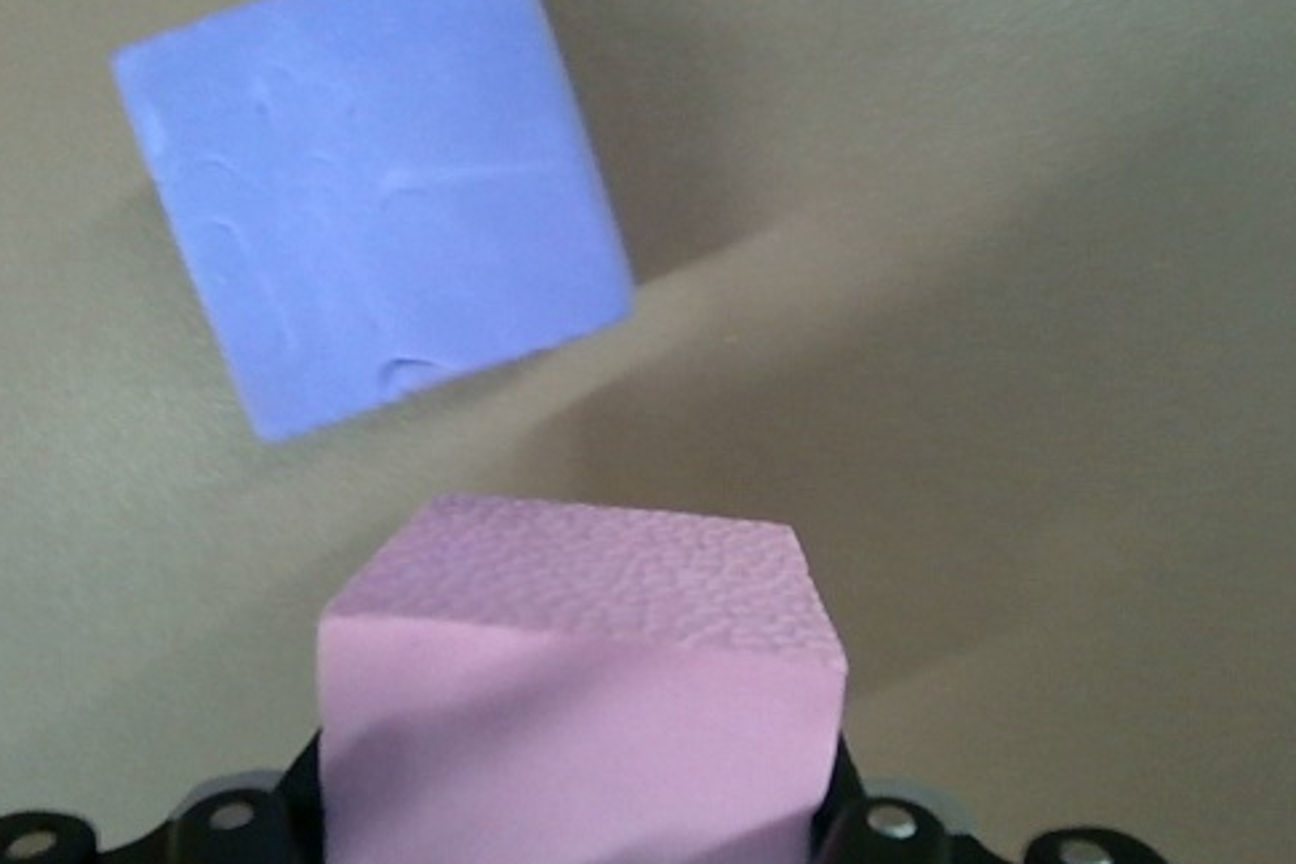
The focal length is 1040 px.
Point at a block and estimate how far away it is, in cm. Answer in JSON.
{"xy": [582, 702], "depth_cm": 11.1}
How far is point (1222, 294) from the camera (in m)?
0.208
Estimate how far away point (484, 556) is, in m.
0.132
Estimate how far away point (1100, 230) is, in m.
0.206
